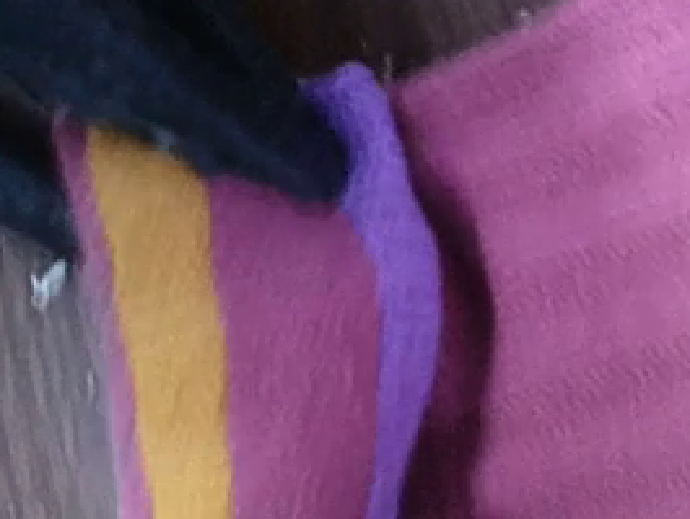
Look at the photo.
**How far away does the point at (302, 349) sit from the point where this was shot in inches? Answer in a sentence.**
It's about 3.6 in away.

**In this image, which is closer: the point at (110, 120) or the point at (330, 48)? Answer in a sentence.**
The closer one is the point at (110, 120).

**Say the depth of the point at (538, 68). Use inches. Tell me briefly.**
Approximately 4.2 in.

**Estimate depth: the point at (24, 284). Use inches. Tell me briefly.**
About 5.5 in.

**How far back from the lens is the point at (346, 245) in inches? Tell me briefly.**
Estimated at 3.9 in.

